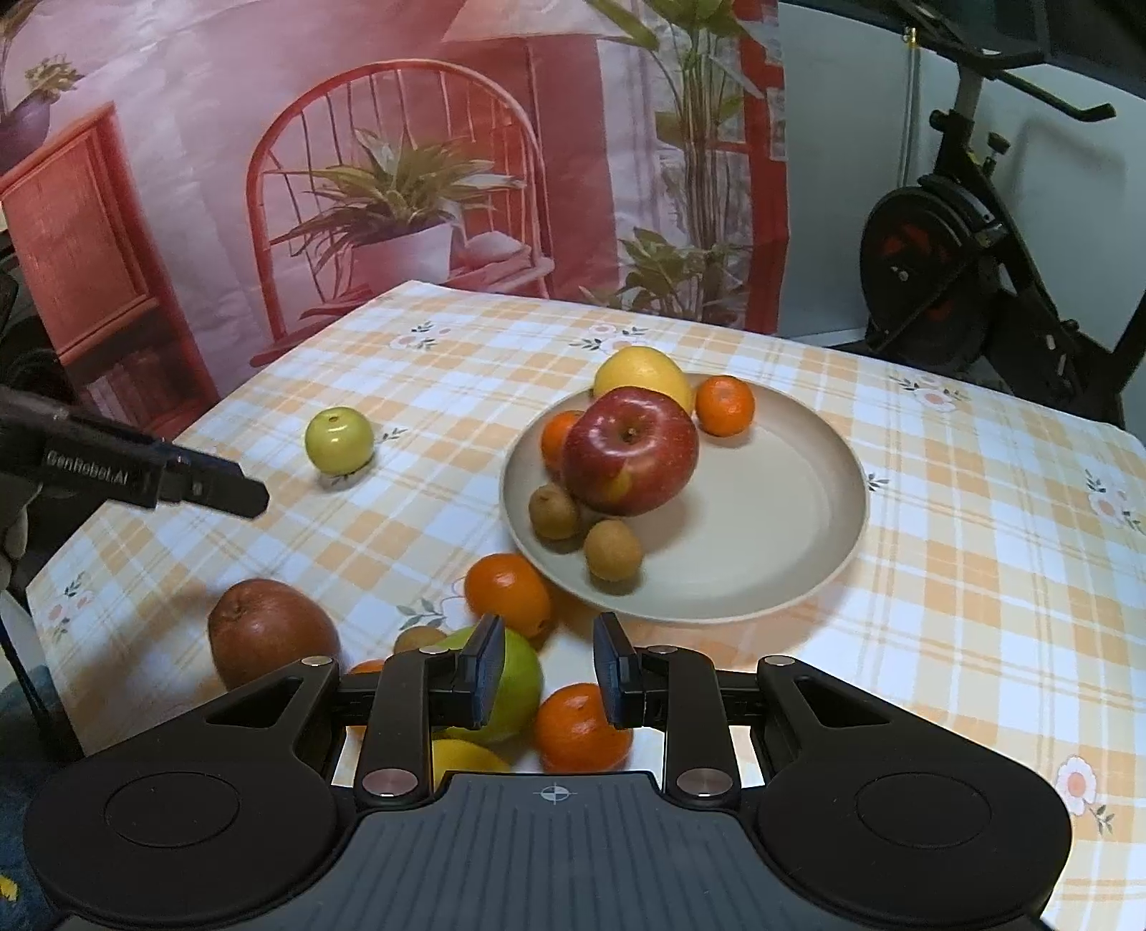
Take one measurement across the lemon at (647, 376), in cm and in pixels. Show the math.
Physical size ~ 5.3 cm
Edges: (599, 368), (689, 383)
Size in the image = sqrt((689 - 599)**2 + (383 - 368)**2) = 91 px
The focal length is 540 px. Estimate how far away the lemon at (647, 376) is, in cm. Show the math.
Distance from the camera = focal length * physical size / size in the image = 540 * 5.3 / 91 = 31.5 cm
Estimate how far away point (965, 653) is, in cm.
18.9
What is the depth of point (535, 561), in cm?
23.8
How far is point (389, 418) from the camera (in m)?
0.400
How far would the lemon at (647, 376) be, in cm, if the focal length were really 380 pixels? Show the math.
Distance from the camera = focal length * physical size / size in the image = 380 * 5.3 / 91 = 22.1 cm
